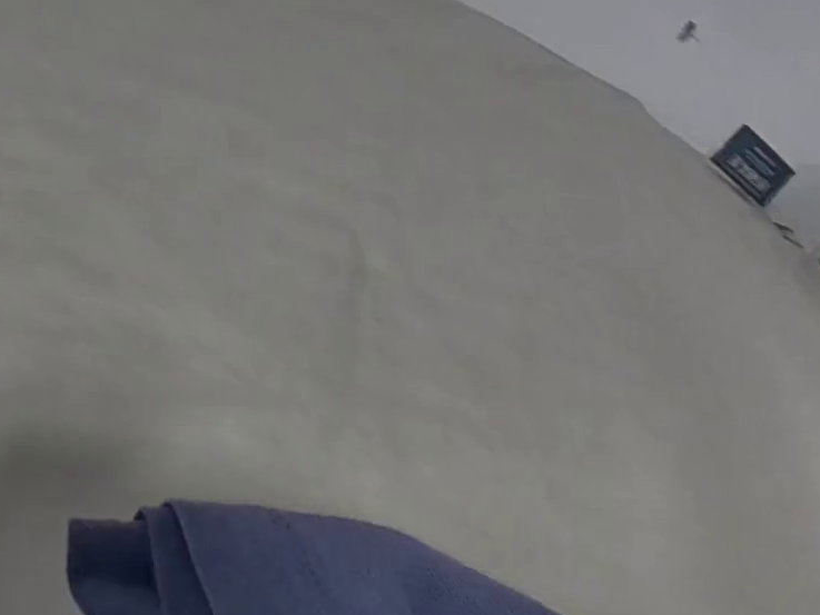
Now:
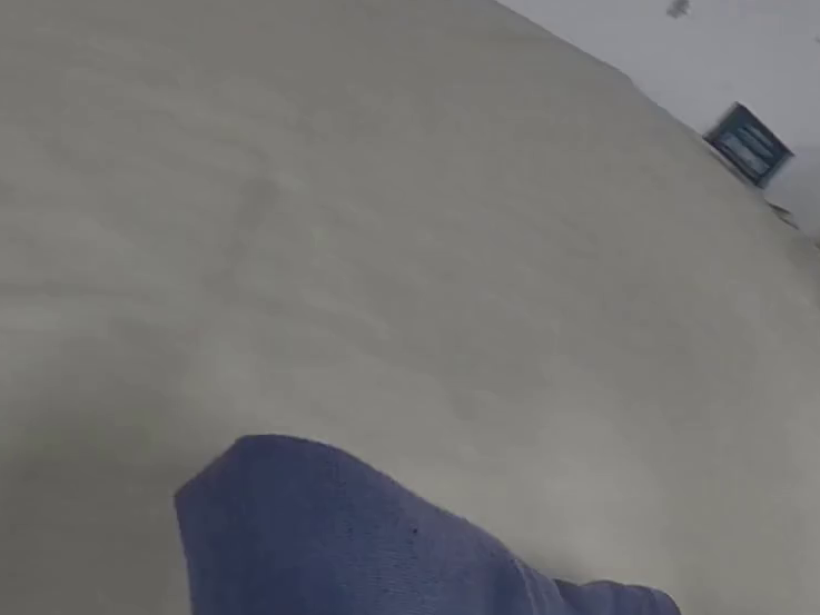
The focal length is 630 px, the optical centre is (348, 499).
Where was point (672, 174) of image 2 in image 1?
[682, 198]
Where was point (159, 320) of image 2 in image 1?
[291, 428]
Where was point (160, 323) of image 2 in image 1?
[292, 430]
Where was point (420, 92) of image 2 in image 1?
[472, 147]
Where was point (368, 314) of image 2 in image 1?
[470, 404]
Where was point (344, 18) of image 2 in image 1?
[390, 64]
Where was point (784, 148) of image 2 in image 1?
[787, 166]
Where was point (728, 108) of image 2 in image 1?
[734, 129]
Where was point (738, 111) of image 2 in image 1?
[743, 132]
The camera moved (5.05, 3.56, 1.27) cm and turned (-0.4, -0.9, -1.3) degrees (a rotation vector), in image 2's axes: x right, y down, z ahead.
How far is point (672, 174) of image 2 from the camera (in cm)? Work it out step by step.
In image 1: (682, 198)
Lens distortion: too large to triangulate
Depth by eye ≈ 63.2 cm
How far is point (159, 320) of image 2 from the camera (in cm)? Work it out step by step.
In image 1: (291, 428)
Lens distortion: too large to triangulate
Depth by eye ≈ 21.1 cm
